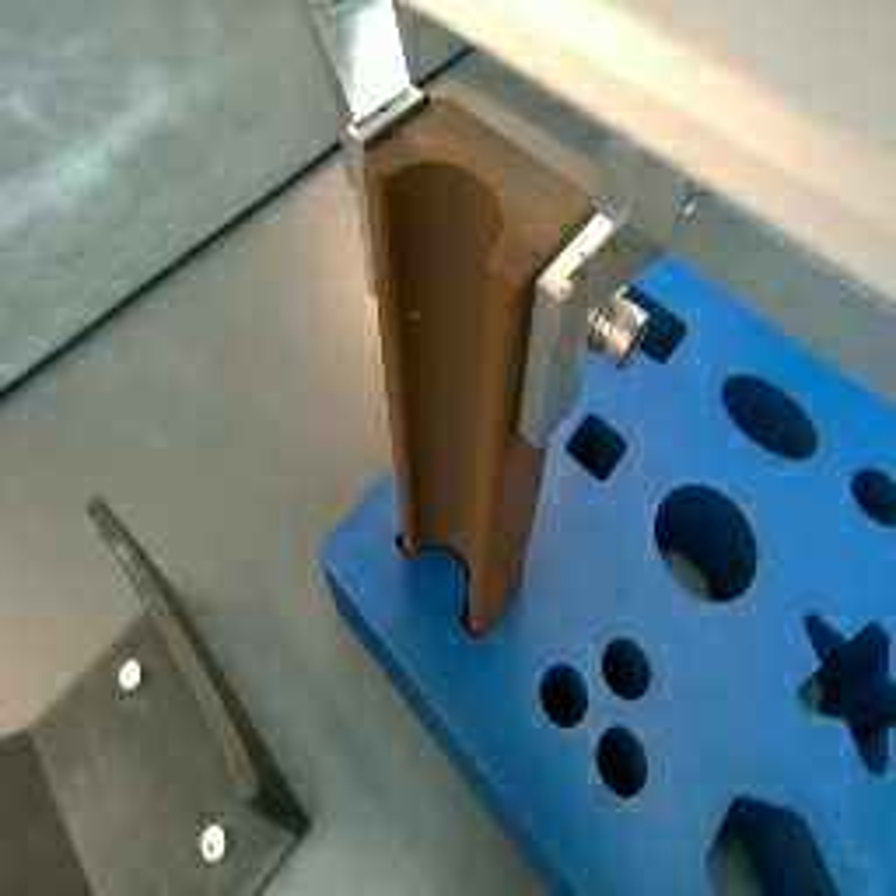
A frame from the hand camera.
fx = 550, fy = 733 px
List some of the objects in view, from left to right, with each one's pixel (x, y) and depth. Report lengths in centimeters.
1. black metal bracket: [148, 775], 24.1 cm
2. blue shape sorting board: [684, 687], 20.8 cm

